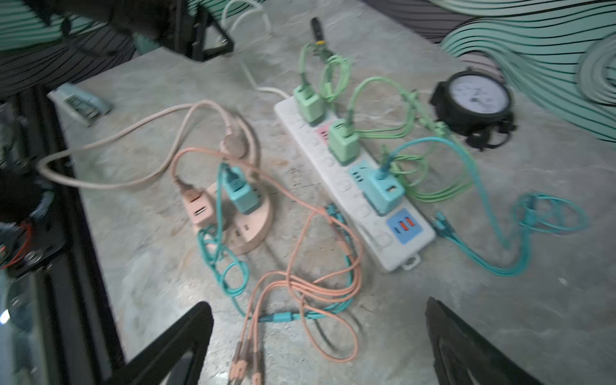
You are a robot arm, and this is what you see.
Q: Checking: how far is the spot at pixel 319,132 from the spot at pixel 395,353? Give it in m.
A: 0.283 m.
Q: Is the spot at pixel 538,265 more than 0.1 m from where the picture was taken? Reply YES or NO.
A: YES.
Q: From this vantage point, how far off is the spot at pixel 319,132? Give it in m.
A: 0.341 m.
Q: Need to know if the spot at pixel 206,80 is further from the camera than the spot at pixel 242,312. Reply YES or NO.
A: YES.
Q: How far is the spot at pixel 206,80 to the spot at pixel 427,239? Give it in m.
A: 0.492 m.
